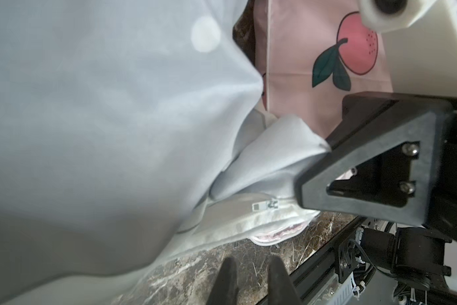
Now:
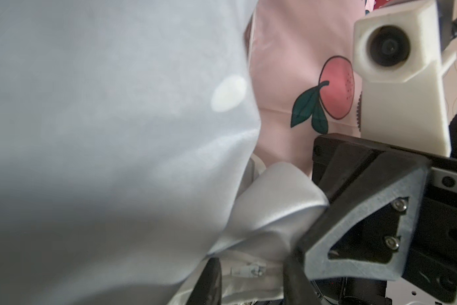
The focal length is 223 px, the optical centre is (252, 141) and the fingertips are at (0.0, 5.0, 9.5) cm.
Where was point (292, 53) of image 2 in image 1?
[307, 17]
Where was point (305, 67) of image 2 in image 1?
[321, 28]
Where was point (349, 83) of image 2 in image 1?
[371, 37]
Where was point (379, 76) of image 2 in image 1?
[386, 25]
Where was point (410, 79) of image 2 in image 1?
[416, 21]
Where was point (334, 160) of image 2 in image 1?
[350, 114]
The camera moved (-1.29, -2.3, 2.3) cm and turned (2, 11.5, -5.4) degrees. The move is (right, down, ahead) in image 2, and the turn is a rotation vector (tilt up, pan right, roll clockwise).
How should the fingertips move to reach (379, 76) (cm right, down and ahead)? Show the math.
Match in image 1: (386, 25)
Lens distortion: small
With the camera's turn undone = (386, 25) rotated by (-2, -11.5, 5.4) degrees = (338, 55)
Parallax in x = 338 - 379 = -41 px
Pixels from centre = 338 - 252 = 86 px
Depth = (focal length · move right - pixels from centre · move ahead) / parallax = (223 · (-1.29) - 86 · 2.3) / (-41) = (-287.67 - 197.8) / (-41) = -485.47 / (-41) = 11.8 cm
Right of the camera ≈ 6.7 cm
Down from the camera ≈ -3.3 cm
From the fingertips = (right, down, depth) - fingertips = (6.7, -3.3, 11.8) - (0.0, 5.0, 9.5) = (6.7, -8.3, 2.3) cm
Would the fingertips close on that exact spot? no
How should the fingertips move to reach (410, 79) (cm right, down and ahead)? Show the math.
Match in image 1: (416, 21)
Lens distortion: small
With the camera's turn undone = (416, 21) rotated by (-2, -11.5, 5.4) degrees = (362, 56)
Parallax in x = 362 - 410 = -48 px
Pixels from centre = 362 - 252 = 110 px
Depth = (focal length · move right - pixels from centre · move ahead) / parallax = (223 · (-1.29) - 110 · 2.3) / (-48) = (-287.67 - 253) / (-48) = -540.67 / (-48) = 11.3 cm
Right of the camera = (x - centre x) · depth / focal length = (410 - 252) · 11.3 / 223 = 8.0 cm
Down from the camera = (y - centre y) · depth / focal length = (79 - 141) · 11.3 / 223 = -3.1 cm
From the fingertips = (right, down, depth) - fingertips = (8.0, -3.1, 11.3) - (0.0, 5.0, 9.5) = (8.0, -8.1, 1.8) cm
Would the fingertips close on that exact spot? no
